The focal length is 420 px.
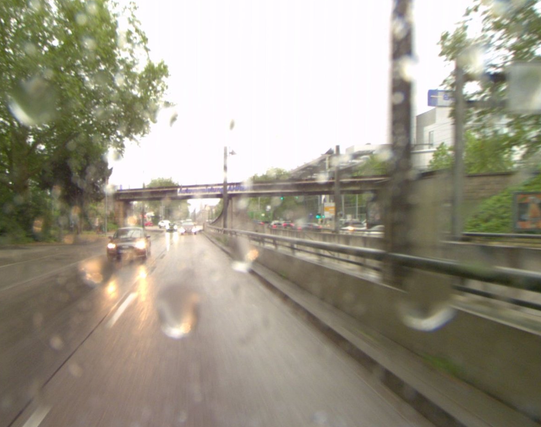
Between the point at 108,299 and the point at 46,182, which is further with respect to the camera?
the point at 46,182

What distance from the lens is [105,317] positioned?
701 centimetres

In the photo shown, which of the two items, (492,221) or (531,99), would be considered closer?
(531,99)

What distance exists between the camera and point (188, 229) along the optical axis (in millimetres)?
49905

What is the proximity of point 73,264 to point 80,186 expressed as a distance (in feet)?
96.5

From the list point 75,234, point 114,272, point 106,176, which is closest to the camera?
point 114,272

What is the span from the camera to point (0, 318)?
22.2 ft

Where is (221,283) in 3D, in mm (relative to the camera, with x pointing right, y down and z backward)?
(-1418, 1903, -11186)

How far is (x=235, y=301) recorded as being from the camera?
8.87m

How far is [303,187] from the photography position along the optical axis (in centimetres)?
5344

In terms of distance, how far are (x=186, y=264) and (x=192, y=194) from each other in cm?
4384

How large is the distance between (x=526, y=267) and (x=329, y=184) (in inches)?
1506

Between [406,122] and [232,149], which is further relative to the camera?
[232,149]

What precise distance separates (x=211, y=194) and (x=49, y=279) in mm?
49827

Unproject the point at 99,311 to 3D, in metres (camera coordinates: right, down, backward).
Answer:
(-3.34, 1.88, -7.54)

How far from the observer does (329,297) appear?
23.2 feet

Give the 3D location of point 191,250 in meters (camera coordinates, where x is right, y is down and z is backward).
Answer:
(-4.70, 2.12, -23.46)

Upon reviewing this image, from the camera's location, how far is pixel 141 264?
16.1 metres

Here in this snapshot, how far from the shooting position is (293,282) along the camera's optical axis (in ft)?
31.1

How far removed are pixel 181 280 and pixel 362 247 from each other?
53.9ft

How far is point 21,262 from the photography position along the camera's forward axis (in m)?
14.7

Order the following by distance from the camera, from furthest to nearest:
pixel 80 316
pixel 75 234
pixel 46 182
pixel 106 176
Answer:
pixel 106 176 → pixel 75 234 → pixel 46 182 → pixel 80 316

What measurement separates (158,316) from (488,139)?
30.7 metres
